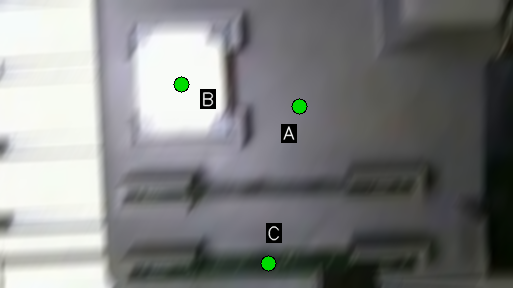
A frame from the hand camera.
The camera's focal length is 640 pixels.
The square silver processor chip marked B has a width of 1.7 inches.
